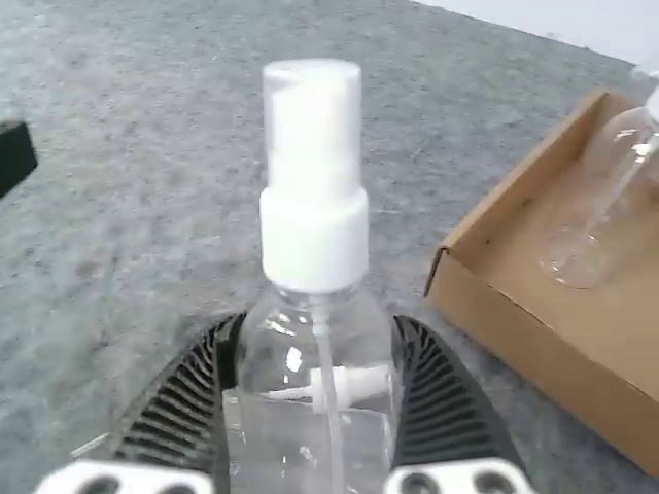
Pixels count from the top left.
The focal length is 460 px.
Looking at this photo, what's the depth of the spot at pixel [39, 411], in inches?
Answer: 8.6
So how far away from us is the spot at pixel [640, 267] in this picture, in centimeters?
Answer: 25.2
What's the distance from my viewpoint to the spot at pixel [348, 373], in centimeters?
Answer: 11.7
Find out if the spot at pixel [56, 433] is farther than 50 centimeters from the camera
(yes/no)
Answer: No
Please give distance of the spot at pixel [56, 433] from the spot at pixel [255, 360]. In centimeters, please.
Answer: 15.5
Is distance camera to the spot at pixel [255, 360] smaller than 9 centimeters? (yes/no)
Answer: No
